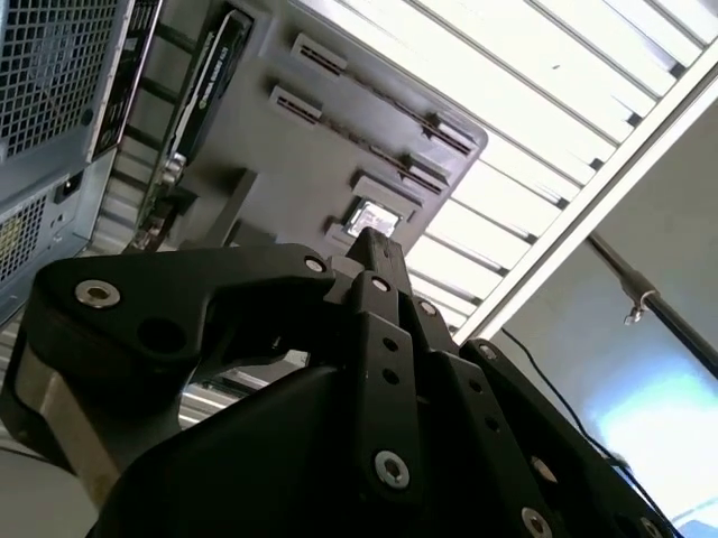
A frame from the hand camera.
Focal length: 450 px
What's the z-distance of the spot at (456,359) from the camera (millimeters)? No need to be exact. 98
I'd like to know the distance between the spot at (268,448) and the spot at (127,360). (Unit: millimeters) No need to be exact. 24
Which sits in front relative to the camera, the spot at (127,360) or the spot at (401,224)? spot at (127,360)
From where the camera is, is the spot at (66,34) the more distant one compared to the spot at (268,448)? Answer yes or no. Yes.
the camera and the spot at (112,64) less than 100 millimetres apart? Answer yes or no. No.
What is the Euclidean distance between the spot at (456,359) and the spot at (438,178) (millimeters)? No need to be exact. 266
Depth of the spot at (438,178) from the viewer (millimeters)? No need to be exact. 345
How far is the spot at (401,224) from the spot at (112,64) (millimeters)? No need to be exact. 226
